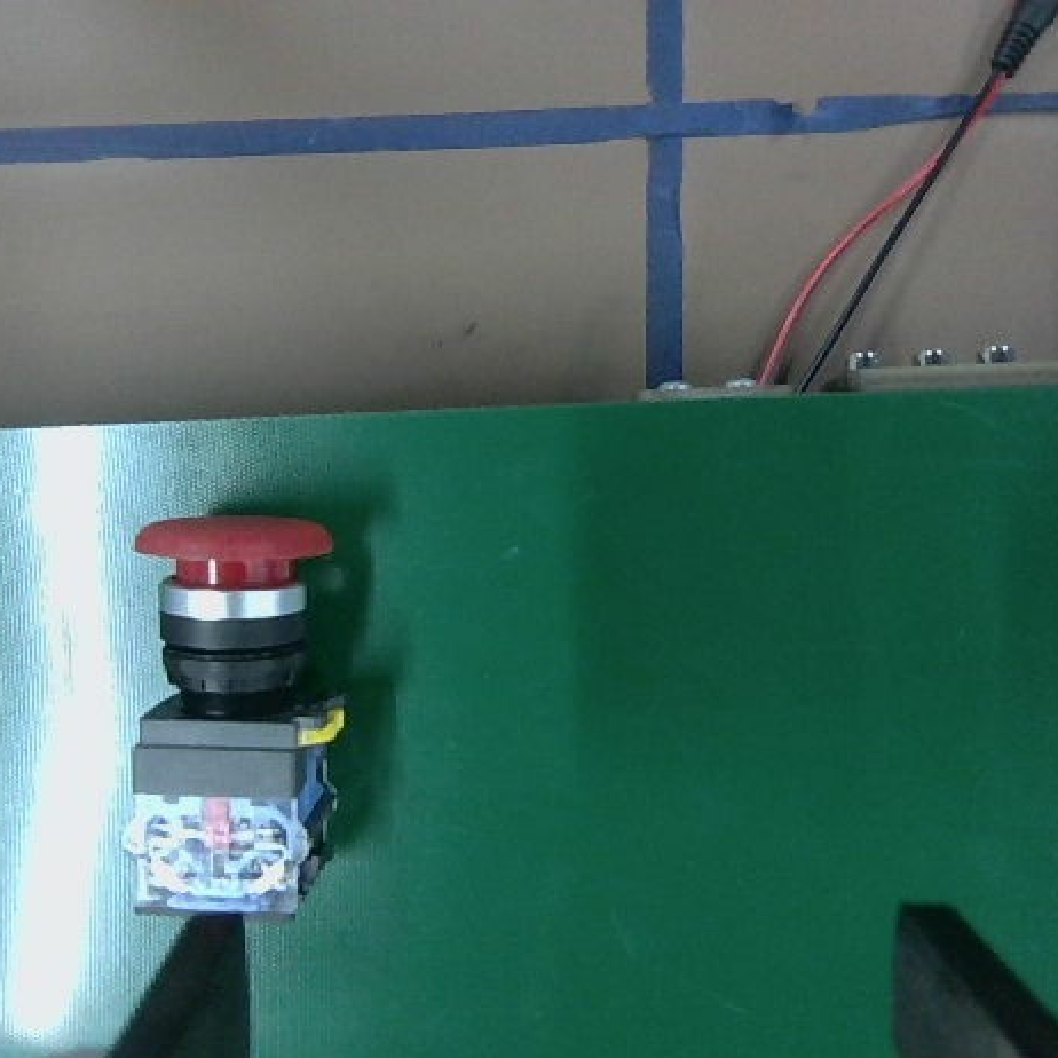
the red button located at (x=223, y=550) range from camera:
215 mm
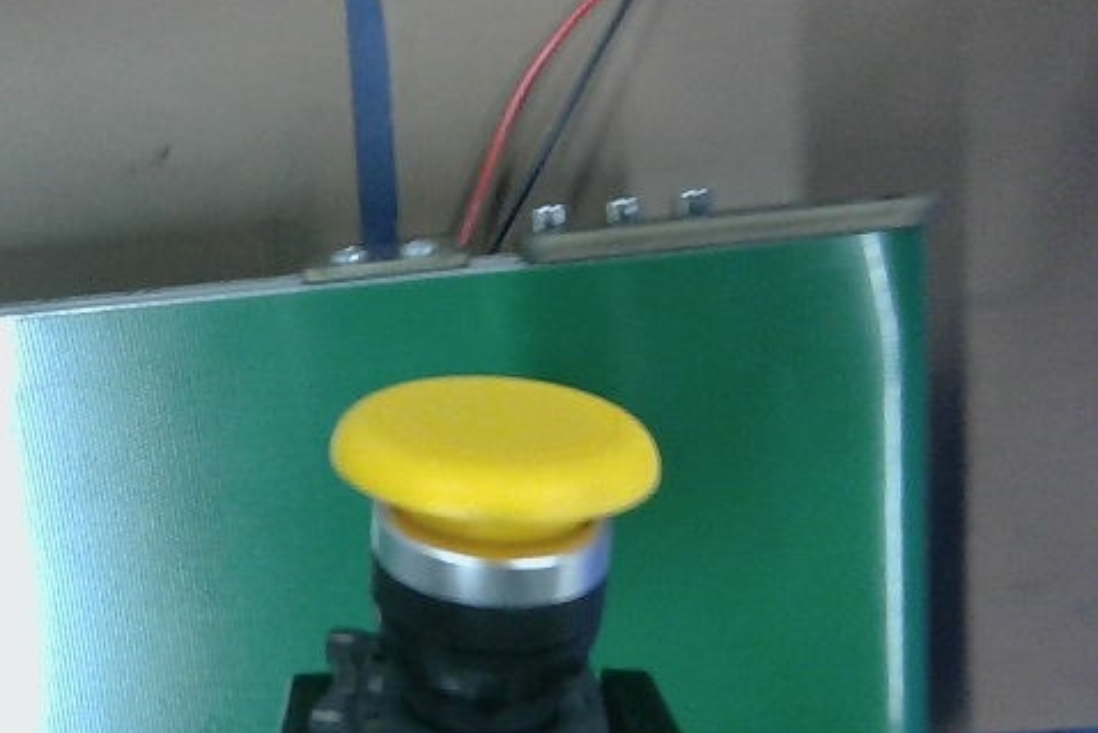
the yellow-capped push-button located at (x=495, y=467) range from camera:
134 mm
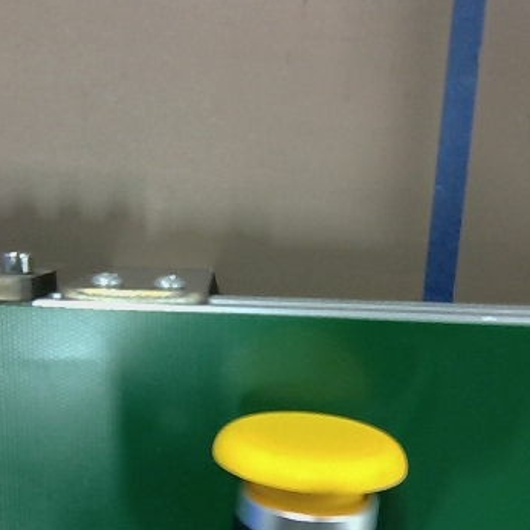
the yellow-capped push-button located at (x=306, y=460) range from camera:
143 mm
